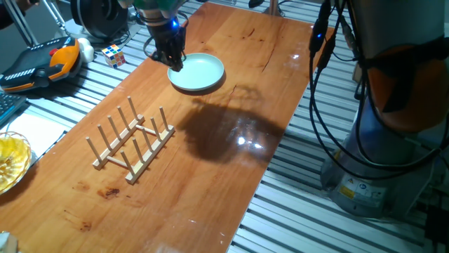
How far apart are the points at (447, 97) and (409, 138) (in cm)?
7.9
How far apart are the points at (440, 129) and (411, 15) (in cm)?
17.5
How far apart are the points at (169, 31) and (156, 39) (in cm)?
3.8
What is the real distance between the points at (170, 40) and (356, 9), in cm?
45.7
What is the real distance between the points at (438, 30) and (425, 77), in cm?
6.4
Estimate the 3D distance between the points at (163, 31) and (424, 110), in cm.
54.4
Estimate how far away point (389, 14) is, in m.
0.442
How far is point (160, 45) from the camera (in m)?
0.771
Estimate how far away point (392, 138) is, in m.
0.520
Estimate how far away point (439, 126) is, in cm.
47.6
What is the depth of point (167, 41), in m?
0.785
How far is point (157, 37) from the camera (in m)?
0.755
